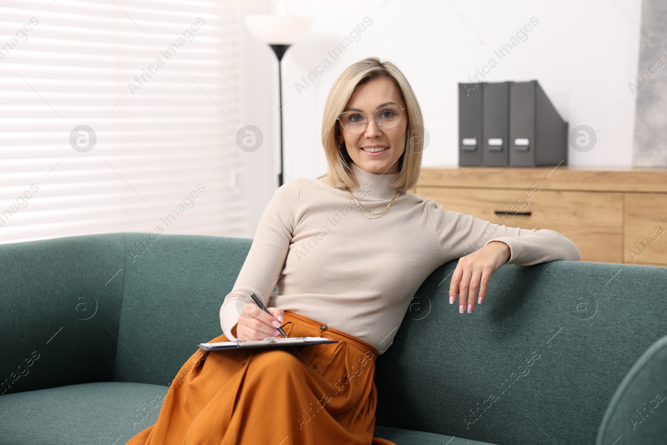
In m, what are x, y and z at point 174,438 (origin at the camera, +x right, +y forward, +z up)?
(-0.37, 1.45, -0.51)

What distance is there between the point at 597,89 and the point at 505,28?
0.61m

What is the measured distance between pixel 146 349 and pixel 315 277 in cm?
79

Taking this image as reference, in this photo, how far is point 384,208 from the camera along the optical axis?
5.68ft

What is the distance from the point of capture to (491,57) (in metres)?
3.48

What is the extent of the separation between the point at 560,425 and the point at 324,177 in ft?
3.01

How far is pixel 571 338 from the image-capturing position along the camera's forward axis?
1526 mm

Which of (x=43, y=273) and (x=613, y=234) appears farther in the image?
(x=613, y=234)

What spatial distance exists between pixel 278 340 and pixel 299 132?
10.0 ft

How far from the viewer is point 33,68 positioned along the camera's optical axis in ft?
10.3

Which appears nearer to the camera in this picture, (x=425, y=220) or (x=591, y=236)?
(x=425, y=220)

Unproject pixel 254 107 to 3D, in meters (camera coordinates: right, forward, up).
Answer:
(-0.54, 4.18, 0.78)

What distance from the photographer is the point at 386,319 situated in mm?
1639

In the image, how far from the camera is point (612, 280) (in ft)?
4.97

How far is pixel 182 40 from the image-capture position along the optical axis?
12.3 ft

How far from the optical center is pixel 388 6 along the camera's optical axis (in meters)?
3.83

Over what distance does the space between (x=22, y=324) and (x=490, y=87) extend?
2.22 meters

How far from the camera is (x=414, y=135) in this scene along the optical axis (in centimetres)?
177

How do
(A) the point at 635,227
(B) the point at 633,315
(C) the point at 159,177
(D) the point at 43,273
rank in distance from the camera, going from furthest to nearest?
(C) the point at 159,177 > (A) the point at 635,227 > (D) the point at 43,273 > (B) the point at 633,315

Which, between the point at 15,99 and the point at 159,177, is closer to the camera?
the point at 15,99

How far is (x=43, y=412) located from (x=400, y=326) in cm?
104

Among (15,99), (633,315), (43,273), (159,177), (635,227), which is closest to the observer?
(633,315)

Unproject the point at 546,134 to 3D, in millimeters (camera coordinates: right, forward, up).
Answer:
(1040, 3014, 428)
